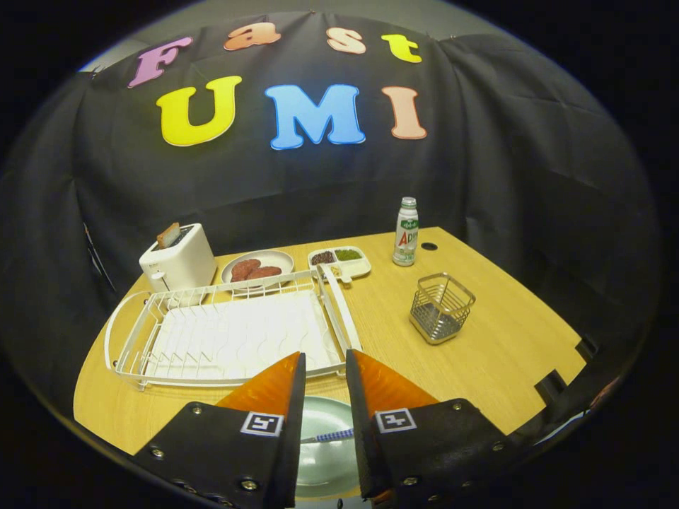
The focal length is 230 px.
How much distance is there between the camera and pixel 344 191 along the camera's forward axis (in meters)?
0.822

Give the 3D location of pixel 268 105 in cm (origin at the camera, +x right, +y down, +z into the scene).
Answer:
(-23.0, -59.0, 60.7)

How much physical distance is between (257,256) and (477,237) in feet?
3.082

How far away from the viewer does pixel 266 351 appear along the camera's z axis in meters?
0.346

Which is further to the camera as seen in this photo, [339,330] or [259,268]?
[259,268]

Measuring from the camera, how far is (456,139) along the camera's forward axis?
830mm

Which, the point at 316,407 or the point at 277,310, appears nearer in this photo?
the point at 316,407

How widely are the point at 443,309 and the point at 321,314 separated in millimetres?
232

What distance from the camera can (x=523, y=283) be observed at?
76.0 cm

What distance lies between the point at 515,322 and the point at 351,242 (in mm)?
564

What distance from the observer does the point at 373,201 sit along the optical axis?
0.871 meters

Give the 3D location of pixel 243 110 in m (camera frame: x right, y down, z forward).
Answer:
(-0.312, -0.568, 0.588)

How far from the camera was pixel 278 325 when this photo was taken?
410mm

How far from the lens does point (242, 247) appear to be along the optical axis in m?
0.784

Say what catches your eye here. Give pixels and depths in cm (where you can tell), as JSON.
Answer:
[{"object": "wire basket", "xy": [440, 307]}, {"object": "pale plate", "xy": [327, 452]}, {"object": "wooden tabletop", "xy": [503, 353], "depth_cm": 27.7}, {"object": "white dish rack", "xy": [235, 332], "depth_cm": 38.9}]

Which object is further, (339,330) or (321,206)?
(321,206)

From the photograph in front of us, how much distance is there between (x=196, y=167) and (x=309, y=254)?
51.9 cm

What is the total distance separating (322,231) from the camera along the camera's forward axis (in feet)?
2.812
